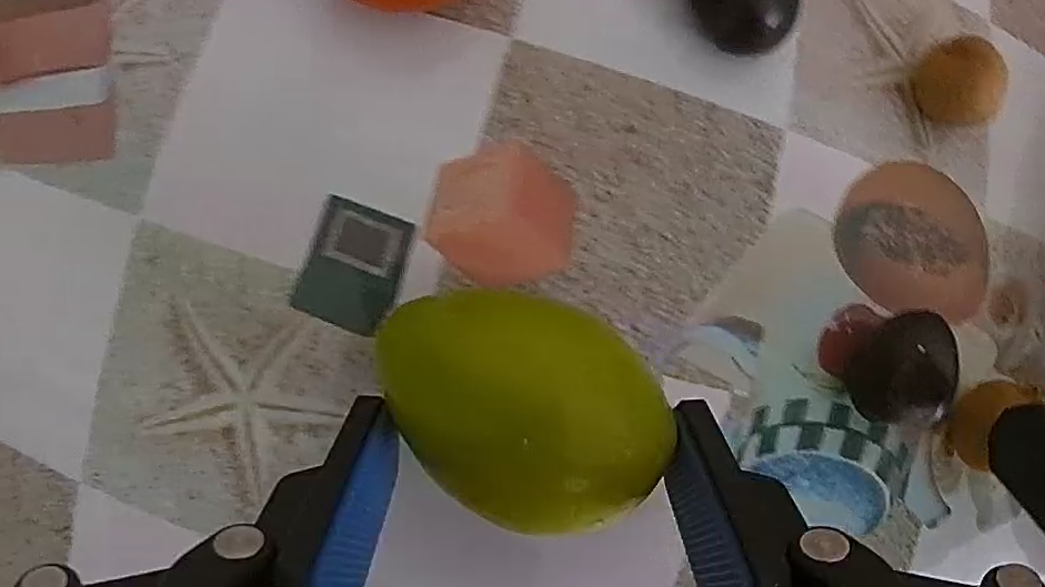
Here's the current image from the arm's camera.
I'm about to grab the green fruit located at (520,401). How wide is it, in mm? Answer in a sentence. The green fruit located at (520,401) measures 39 millimetres across.
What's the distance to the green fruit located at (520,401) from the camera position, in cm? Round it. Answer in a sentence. The range from the camera to the green fruit located at (520,401) is 10 centimetres.
